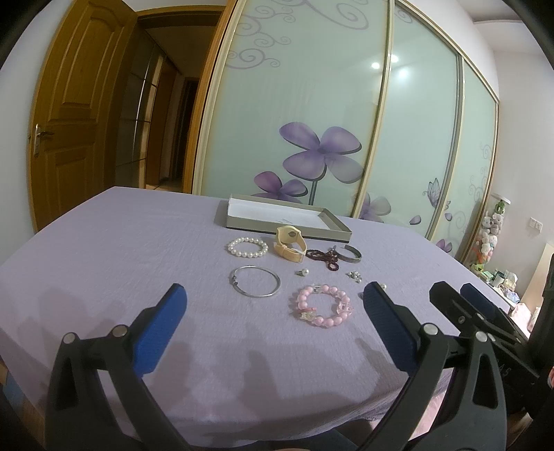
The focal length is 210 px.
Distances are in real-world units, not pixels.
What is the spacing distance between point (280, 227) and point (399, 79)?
1.184 metres

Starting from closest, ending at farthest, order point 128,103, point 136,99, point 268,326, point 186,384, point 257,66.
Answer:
point 186,384, point 268,326, point 257,66, point 128,103, point 136,99

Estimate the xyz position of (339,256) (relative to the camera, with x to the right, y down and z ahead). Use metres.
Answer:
(0.127, 0.061, 0.416)

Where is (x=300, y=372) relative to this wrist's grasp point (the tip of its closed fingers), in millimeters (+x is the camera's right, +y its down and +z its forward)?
(23, 106, 41)

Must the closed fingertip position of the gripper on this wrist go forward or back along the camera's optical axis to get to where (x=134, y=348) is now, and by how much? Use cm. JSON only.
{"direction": "back", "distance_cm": 7.5}

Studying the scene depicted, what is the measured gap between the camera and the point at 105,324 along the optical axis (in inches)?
5.99

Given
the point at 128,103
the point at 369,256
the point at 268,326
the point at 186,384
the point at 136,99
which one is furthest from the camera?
the point at 136,99

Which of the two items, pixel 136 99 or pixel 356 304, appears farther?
pixel 136 99

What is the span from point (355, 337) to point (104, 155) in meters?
1.984

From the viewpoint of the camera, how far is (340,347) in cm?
20.7

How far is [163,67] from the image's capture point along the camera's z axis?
2068mm

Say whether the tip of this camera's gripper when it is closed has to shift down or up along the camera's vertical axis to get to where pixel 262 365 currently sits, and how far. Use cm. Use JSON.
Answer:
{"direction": "down", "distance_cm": 9.8}

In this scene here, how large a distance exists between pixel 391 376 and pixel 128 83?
2.461 metres

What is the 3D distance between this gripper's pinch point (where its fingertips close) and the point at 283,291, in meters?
0.166

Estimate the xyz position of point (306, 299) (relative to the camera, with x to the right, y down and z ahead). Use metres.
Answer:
(0.042, 0.100, 0.277)

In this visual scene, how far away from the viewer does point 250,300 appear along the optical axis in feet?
0.843

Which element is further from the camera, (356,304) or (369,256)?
(369,256)

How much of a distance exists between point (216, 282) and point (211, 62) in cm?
90.6

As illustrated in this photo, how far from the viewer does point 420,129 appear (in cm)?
100.2

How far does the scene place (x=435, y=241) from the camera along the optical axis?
1.374 m

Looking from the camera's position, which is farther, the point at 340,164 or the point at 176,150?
the point at 176,150

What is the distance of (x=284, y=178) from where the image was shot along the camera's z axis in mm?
982

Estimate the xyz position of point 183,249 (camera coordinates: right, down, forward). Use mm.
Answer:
(-153, 39, 328)

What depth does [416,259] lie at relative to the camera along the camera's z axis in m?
0.497

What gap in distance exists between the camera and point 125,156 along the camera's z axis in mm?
1737

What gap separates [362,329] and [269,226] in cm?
28.2

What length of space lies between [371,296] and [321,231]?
38.2 cm
